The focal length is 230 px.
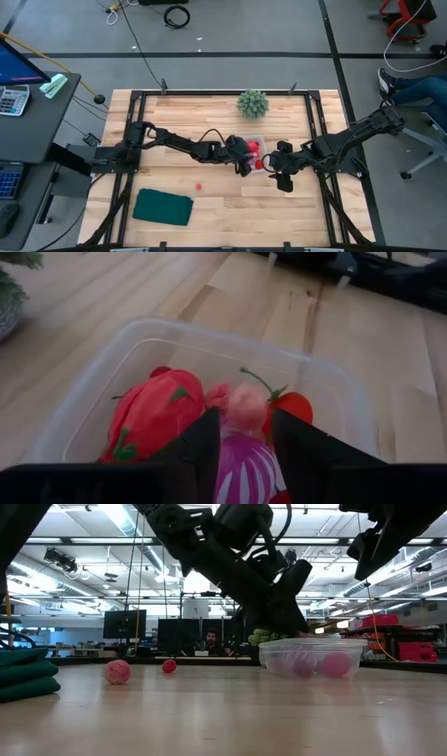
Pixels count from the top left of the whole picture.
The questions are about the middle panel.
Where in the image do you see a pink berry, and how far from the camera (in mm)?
(244, 406), 142 mm

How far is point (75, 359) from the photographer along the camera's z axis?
19.8 centimetres

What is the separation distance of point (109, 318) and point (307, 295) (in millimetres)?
245

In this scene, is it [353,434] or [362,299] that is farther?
[362,299]

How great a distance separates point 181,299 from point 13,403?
0.600 ft

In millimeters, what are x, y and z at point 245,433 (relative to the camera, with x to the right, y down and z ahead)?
(13, 33, 138)

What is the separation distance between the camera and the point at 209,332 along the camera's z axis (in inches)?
9.36

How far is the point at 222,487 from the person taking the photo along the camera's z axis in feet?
0.362

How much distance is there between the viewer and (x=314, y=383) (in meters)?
0.216

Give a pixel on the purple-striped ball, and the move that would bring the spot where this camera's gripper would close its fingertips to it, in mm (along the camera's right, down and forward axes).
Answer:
(244, 469), offset (0, 26, 5)

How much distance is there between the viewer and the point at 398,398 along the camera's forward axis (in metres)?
0.219

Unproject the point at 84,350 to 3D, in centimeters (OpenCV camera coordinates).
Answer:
(-12.9, -2.7, 20.5)

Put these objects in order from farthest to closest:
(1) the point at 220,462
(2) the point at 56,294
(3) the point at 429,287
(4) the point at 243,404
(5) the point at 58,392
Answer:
1. (3) the point at 429,287
2. (2) the point at 56,294
3. (5) the point at 58,392
4. (4) the point at 243,404
5. (1) the point at 220,462

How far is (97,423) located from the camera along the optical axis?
0.168m

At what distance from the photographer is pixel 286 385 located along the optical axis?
0.210 m

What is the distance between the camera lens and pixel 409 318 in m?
0.302

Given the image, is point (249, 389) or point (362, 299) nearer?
point (249, 389)

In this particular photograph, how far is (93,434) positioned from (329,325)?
10.55 inches

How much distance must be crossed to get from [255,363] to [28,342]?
208 millimetres
